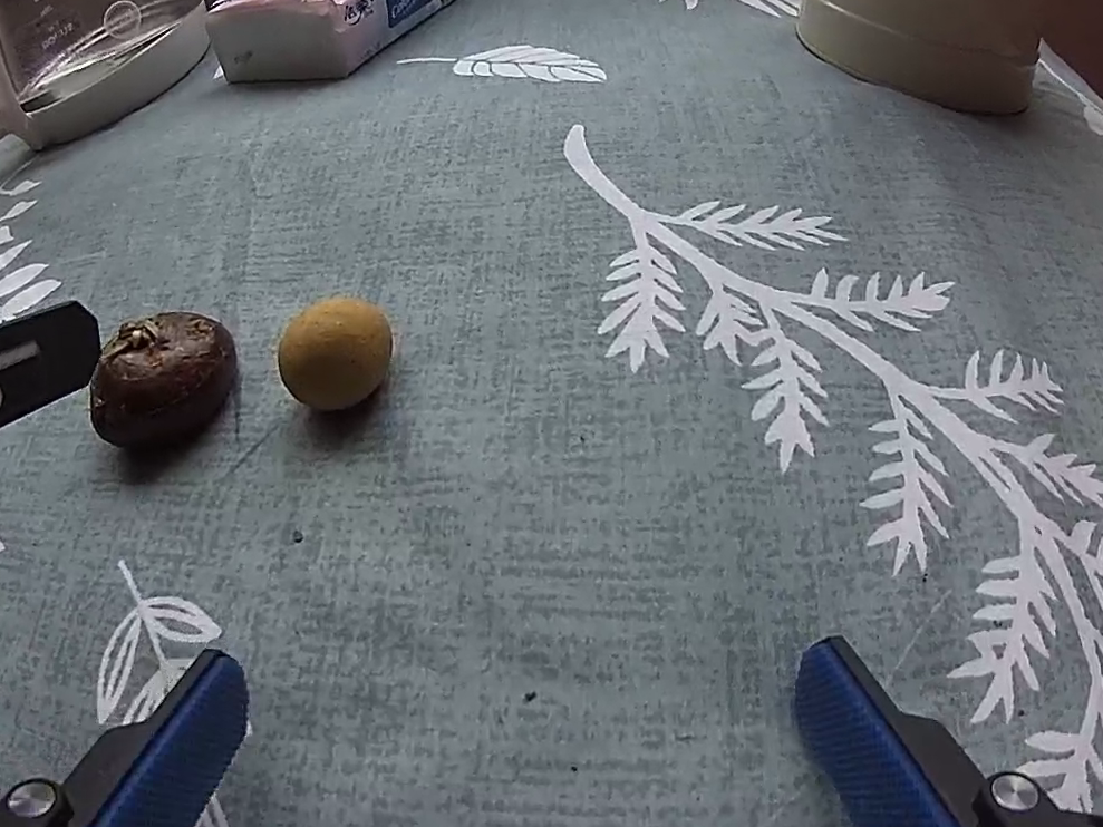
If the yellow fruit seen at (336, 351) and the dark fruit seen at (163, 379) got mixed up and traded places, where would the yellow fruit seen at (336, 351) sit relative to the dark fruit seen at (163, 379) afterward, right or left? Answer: left
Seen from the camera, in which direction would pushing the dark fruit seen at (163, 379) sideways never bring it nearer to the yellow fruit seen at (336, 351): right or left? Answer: left
